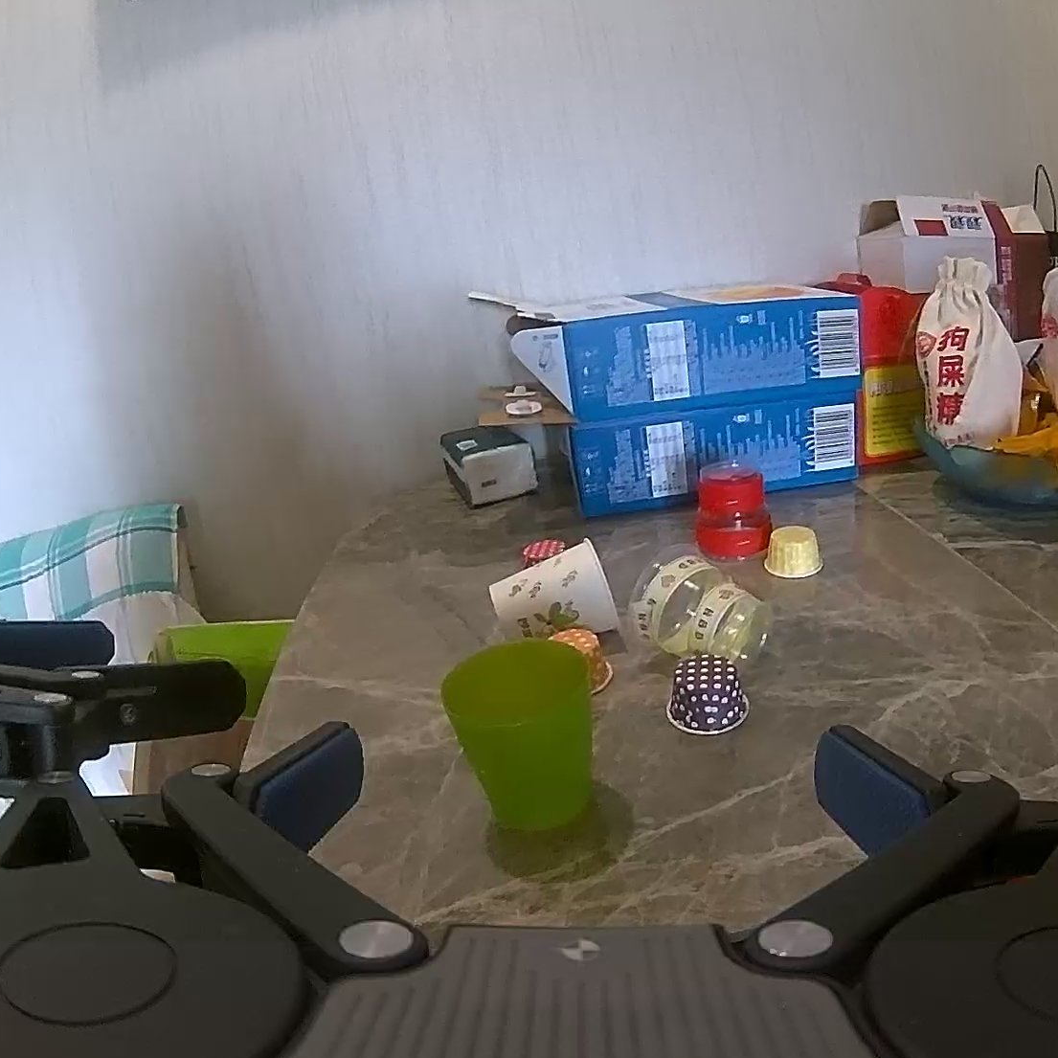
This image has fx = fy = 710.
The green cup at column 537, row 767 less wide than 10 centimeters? Yep.
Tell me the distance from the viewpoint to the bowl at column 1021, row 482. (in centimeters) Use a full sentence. In camera coordinates, the bowl at column 1021, row 482 has a depth of 55.9 centimeters.
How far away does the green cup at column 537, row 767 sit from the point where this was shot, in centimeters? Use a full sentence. From the viewpoint of this photo, the green cup at column 537, row 767 is 32.9 centimeters away.
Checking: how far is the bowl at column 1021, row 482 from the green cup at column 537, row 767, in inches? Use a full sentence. The segment joining the bowl at column 1021, row 482 and the green cup at column 537, row 767 has a length of 19.8 inches.
